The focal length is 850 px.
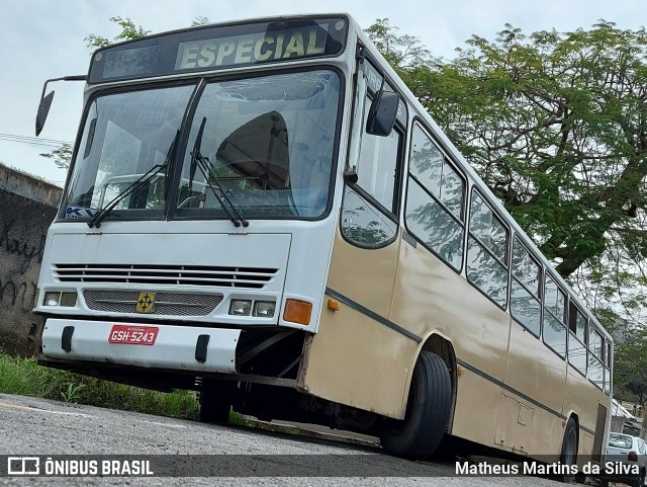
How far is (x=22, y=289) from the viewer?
10.8 m

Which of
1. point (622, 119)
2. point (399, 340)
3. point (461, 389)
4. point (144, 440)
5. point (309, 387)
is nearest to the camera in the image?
point (144, 440)

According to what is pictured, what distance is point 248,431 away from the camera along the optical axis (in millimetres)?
7375

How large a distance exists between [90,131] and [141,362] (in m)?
2.24

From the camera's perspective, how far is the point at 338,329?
5.98 meters

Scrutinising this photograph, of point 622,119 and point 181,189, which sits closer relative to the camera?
point 181,189

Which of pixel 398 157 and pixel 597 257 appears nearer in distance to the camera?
pixel 398 157

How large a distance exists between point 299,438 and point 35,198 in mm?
5001

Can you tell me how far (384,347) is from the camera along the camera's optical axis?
6586mm

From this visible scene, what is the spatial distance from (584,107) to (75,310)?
1274 cm

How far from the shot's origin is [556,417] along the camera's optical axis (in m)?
12.1

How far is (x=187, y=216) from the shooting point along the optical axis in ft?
20.6

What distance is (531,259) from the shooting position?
10.9 m

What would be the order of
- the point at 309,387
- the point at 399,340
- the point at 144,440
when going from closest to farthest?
the point at 144,440
the point at 309,387
the point at 399,340

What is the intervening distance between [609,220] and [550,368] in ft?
18.6

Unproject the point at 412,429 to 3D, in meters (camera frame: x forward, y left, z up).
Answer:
(7.14, -0.75, -1.55)

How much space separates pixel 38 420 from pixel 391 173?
11.4 feet

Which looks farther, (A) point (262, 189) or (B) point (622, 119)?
(B) point (622, 119)

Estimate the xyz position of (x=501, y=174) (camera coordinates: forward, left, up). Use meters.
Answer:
(16.81, -3.51, 1.35)

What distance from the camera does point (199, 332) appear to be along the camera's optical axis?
5887 mm

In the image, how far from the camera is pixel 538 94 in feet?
59.0

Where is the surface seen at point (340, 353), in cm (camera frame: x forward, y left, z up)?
(601, -12, -78)

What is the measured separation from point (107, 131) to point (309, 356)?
277cm
